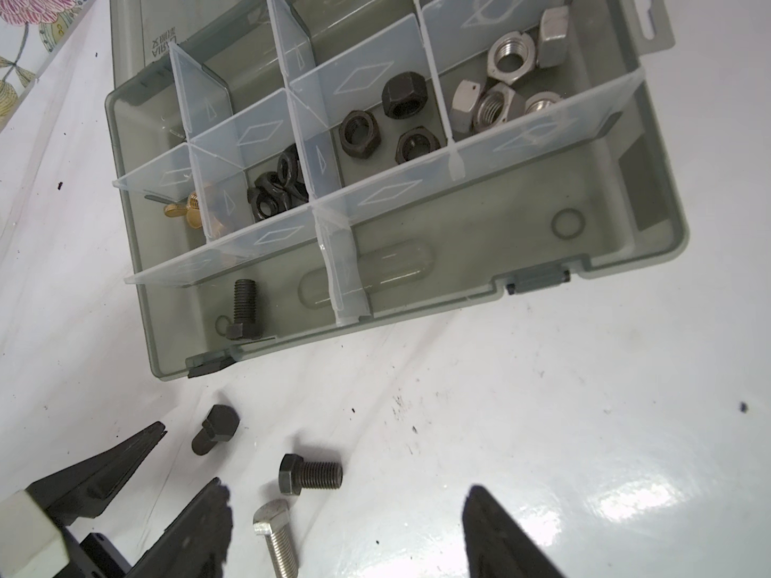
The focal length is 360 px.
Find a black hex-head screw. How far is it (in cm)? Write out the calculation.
Position in the image: (319, 475)
Edges: (278, 474), (342, 474)
Size in the image = 342 − 278 = 64 px
Real size ≈ 4.2 cm
Depth = focal length × real size / size in the image = 360 × 4.2 / 64 = 23.6 cm
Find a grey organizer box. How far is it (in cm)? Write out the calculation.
Position in the image: (440, 231)
Edges: (121, 191), (662, 148)
Size in the image = √((662 − 121)² + (191 − 148)²) = 543 px
Real size ≈ 31.1 cm
Depth = focal length × real size / size in the image = 360 × 31.1 / 543 = 20.6 cm
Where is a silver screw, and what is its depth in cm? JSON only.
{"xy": [273, 513], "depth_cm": 25.1}
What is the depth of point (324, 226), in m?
0.20
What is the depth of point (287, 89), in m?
0.19
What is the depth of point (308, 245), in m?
0.26
